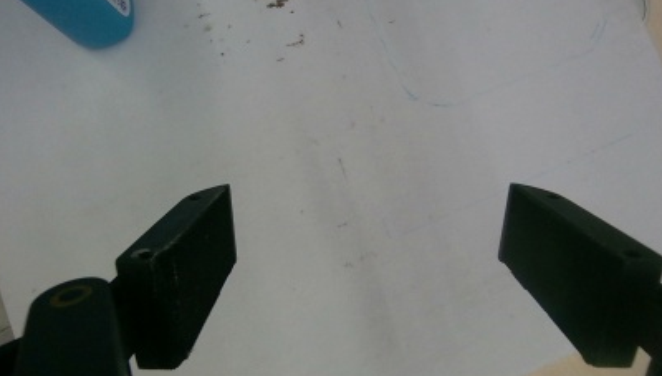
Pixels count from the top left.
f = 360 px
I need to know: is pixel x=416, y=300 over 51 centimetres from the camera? No.
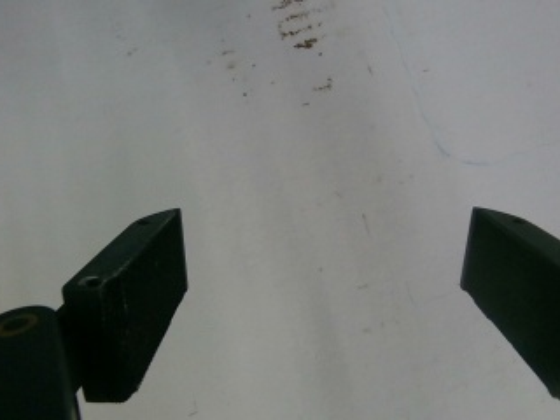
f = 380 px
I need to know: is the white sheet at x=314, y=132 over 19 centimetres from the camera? Yes.
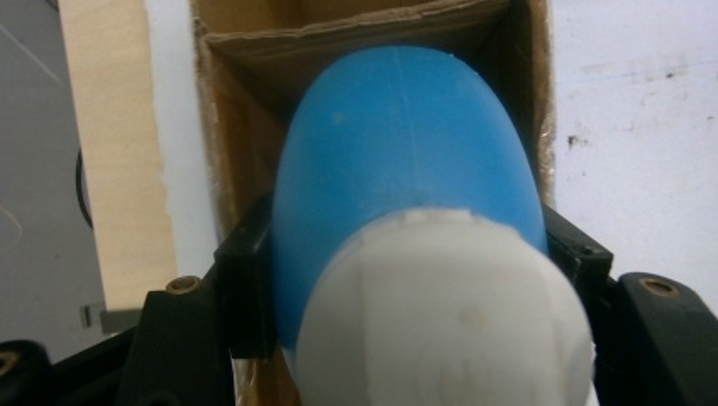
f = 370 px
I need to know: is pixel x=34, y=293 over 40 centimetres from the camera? Yes.
